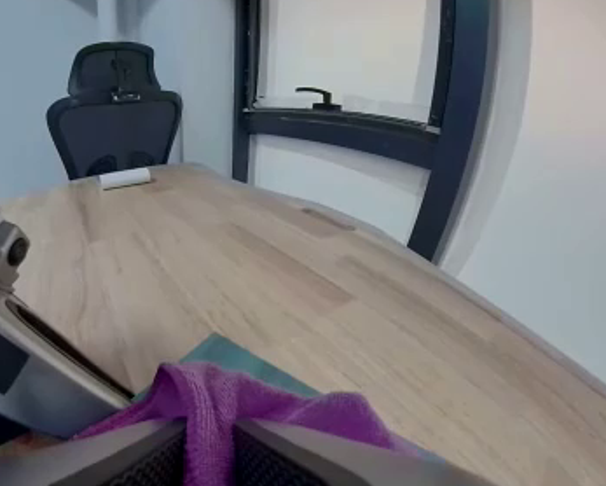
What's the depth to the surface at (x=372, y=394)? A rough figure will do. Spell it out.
Eighteen centimetres.
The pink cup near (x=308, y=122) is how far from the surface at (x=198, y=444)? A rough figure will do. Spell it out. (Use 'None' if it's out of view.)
None
